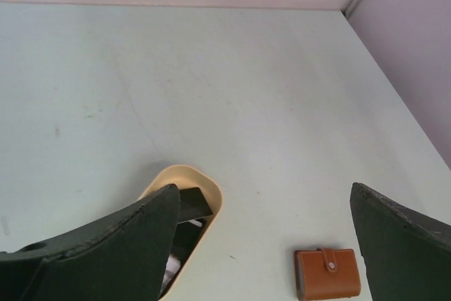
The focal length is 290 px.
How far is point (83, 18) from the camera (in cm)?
53.6
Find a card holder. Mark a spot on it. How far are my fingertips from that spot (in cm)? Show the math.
Where the fingertips would meet: at (264, 189), depth: about 14.9 cm
Card holder: at (325, 266), depth: about 45.5 cm
Forward = object depth - fingertip depth = 45.5 - 14.9 = 30.6 cm
Right of the fingertips: about 9.1 cm
Down from the fingertips: about 15.8 cm
Distance = sqrt(forward^2 + right^2 + down^2) = sqrt(30.6^2 + 9.1^2 + 15.8^2) = 35.6 cm
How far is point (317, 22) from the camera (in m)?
0.822
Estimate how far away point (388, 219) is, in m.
0.102
